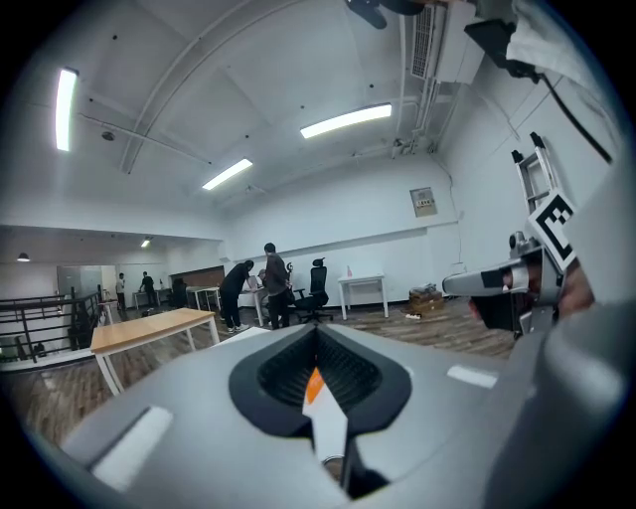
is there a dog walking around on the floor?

no, there's no dog in view.

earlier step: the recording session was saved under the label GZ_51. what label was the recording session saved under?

GZ_51

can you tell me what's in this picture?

a fisheye view from a gripper with black jaws around a white and orange object, in a white-walled room with a wooden floor, tables, an office chair and a few people in the background.

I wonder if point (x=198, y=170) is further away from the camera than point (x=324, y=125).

Yep

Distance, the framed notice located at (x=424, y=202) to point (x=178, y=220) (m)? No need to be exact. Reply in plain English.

Taking depth into account, the framed notice located at (x=424, y=202) and point (x=178, y=220) are 4.8 meters apart.

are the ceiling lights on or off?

they're on

